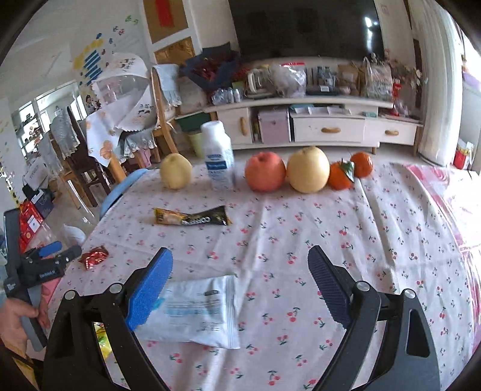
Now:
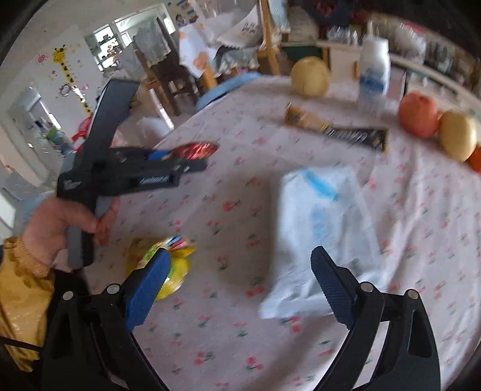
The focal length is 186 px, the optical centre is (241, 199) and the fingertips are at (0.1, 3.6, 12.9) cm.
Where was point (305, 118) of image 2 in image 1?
[167, 216]
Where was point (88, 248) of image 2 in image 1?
[40, 331]
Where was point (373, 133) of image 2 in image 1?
[214, 213]
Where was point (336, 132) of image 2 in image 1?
[189, 221]
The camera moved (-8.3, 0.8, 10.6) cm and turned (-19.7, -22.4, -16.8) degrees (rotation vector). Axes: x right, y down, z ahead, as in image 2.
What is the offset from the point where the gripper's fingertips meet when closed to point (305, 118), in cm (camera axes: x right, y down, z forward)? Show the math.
Match in image 1: (167, 216)
Lens distortion: too large to triangulate
Depth ≈ 23.0 cm
Right of the camera ≈ 8.9 cm
Down from the camera ≈ -11.2 cm
From the fingertips = (right, down, depth) - fingertips = (8.9, -11.2, 23.0) - (0.1, 3.6, 12.9) = (8.8, -14.8, 10.1) cm
If I closed now, would that point be between the fingertips? no
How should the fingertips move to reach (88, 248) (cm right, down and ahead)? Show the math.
Match in image 1: (40, 331)
Lens distortion: too large to triangulate
Depth ≈ 15.5 cm
Right of the camera ≈ -17.8 cm
Down from the camera ≈ 5.8 cm
From the fingertips = (right, down, depth) - fingertips = (-17.8, 5.8, 15.5) - (0.1, 3.6, 12.9) = (-17.9, 2.2, 2.6) cm
If I closed now, would that point be between the fingertips? no
